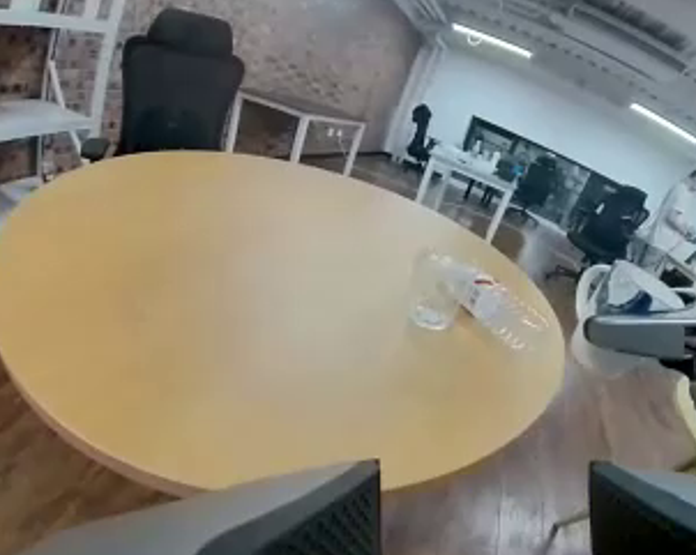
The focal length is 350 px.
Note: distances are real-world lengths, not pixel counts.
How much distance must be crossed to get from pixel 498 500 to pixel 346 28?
4.702 metres

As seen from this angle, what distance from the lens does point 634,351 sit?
0.183 m

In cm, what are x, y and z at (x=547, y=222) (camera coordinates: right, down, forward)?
(323.0, -96.9, 508.4)

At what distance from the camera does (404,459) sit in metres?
0.289

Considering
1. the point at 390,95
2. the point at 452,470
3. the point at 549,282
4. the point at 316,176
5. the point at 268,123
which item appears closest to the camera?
the point at 452,470

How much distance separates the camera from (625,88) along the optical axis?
3792 mm

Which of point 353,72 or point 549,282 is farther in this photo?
point 353,72

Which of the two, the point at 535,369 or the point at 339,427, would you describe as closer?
the point at 339,427

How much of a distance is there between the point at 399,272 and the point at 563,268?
3.341 metres

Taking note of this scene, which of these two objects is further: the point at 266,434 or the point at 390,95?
the point at 390,95

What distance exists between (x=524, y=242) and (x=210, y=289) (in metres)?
4.202

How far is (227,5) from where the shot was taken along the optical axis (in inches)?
96.02

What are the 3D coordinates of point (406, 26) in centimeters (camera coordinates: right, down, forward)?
(63.8, -398.9, 489.9)

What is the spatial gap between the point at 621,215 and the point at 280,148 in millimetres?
3735

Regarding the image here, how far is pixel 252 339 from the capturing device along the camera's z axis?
39.7 centimetres

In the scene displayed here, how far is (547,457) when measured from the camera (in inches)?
44.68

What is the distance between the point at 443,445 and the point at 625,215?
3510mm

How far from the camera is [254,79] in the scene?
3138 mm

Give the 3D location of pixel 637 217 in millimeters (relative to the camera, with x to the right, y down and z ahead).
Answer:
(2713, -626, 2536)

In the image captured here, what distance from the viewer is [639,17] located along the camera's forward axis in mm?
2165

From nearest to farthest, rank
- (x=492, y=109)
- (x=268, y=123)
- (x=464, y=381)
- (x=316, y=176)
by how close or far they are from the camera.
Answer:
(x=464, y=381)
(x=316, y=176)
(x=268, y=123)
(x=492, y=109)

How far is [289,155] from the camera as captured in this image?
13.768 feet

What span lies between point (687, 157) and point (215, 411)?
639.6cm
